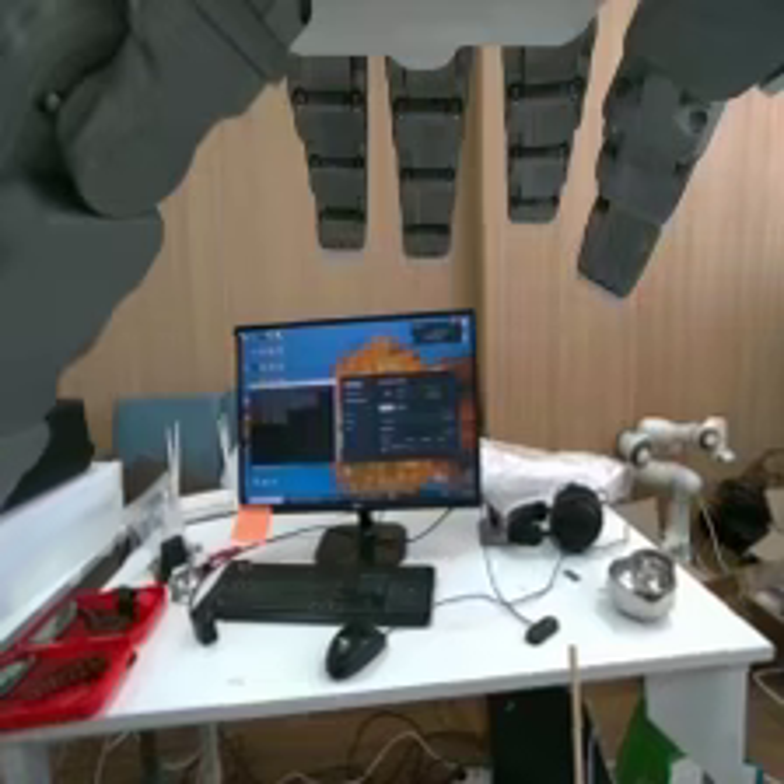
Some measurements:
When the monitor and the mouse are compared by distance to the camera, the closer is the mouse.
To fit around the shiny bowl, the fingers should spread 10.6 cm.
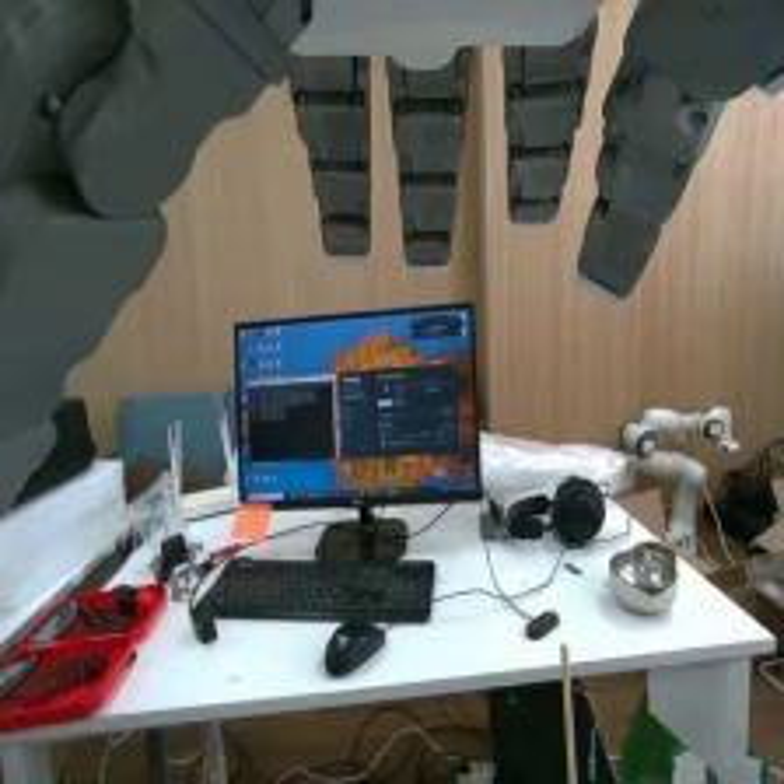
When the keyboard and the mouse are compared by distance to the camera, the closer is the mouse.
